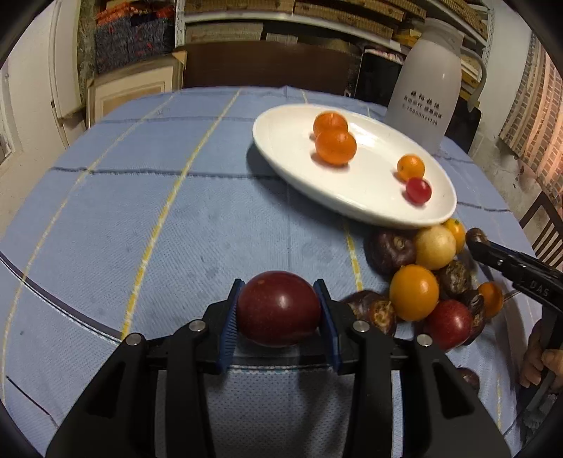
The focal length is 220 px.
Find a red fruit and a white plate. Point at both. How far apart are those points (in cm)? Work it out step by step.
Red fruit: pixel (278, 307), depth ≈ 8.7 cm
White plate: pixel (364, 191), depth ≈ 21.0 cm
Offset across the image ≈ 11.6 cm
Depth offset = 21.0 − 8.7 = 12.3 cm
Total distance = √(offset across the image² + depth offset²) = √(11.6² + 12.3²) = 16.9 cm
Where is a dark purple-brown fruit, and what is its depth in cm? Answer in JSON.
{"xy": [390, 250], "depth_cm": 14.5}
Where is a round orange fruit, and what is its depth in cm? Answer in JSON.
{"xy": [413, 290], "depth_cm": 11.3}
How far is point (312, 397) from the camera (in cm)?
9.5
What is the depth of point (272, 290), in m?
0.091
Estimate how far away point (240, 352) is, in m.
0.109
